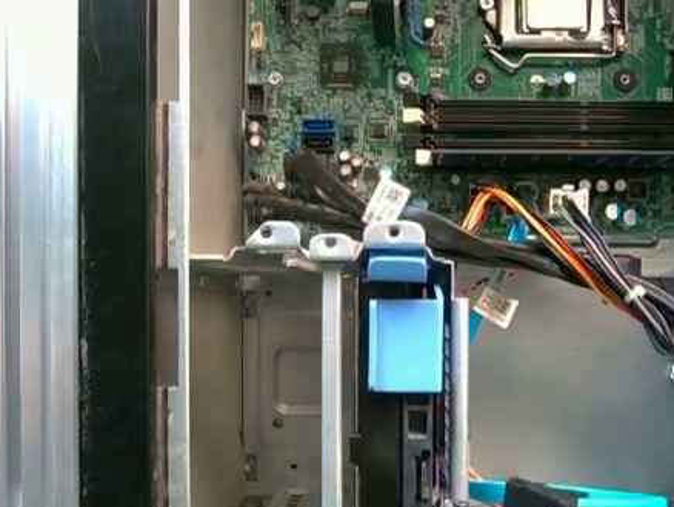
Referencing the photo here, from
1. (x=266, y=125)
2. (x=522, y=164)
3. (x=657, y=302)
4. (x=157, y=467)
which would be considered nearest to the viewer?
(x=157, y=467)

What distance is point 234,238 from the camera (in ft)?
0.99

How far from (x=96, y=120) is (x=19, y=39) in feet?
0.77

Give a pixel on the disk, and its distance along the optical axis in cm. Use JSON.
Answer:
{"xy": [407, 389], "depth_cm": 16.9}

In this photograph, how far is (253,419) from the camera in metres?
0.32

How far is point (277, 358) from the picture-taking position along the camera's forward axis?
0.33 m

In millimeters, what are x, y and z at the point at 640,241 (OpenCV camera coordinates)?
(159, -7, 306)

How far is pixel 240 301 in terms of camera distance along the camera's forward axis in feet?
1.06

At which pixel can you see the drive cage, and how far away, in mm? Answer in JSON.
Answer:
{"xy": [288, 373], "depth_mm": 326}

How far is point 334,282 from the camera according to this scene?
175 millimetres

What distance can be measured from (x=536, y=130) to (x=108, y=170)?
0.704 ft

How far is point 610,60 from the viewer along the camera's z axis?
1.009 feet

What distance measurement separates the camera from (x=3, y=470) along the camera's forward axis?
34.3 centimetres

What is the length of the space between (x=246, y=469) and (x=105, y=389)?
0.18 meters

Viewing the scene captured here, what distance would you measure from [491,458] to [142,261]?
23.4 centimetres

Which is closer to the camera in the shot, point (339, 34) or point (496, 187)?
point (496, 187)

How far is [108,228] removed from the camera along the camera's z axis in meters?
0.16

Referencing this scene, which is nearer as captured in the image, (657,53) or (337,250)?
(337,250)

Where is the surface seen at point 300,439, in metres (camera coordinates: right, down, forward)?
(-0.019, 0.100, 0.321)

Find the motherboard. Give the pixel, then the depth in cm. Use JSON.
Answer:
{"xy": [520, 65], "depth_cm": 31.1}
